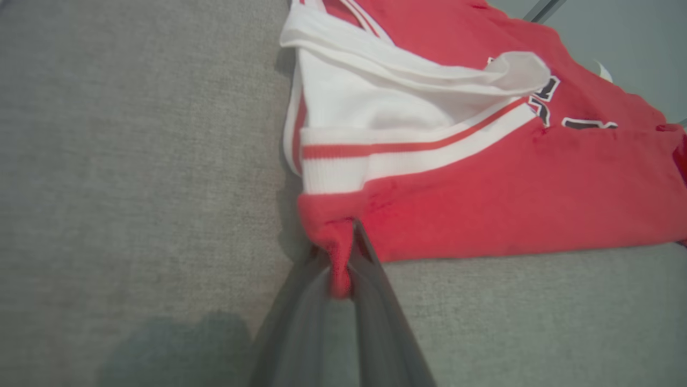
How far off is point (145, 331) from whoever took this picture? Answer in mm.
74mm.
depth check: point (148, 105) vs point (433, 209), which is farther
Point (433, 209).
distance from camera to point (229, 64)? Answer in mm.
114mm.
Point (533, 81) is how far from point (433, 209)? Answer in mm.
85mm.
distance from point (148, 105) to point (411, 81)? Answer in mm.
109mm.
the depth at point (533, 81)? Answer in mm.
129mm.
